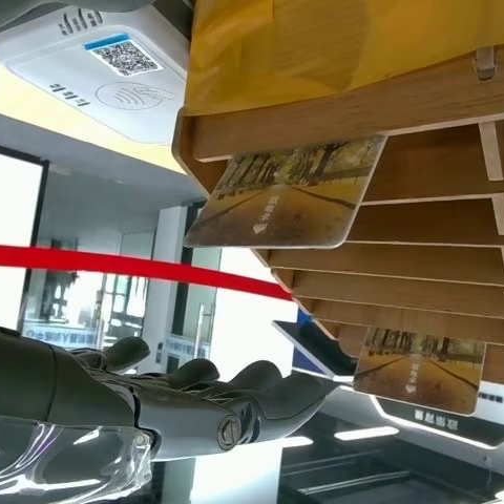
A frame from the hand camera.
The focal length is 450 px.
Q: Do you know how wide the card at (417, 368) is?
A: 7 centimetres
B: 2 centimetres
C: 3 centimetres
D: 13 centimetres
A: C
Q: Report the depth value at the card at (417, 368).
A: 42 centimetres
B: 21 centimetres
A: B
